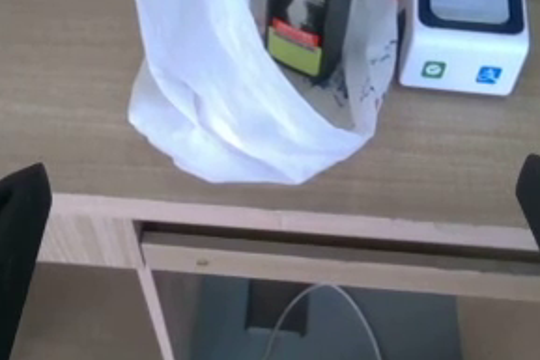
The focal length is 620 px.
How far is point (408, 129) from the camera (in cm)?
49.4
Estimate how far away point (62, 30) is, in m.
0.55
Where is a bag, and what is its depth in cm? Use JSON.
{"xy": [247, 127], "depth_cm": 39.6}
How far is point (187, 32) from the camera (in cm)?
40.3
